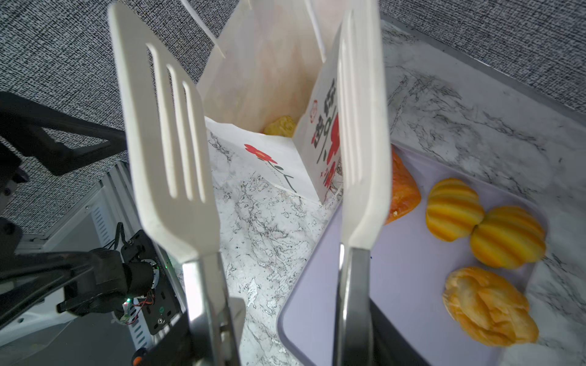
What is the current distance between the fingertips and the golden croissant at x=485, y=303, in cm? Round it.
~32 cm.
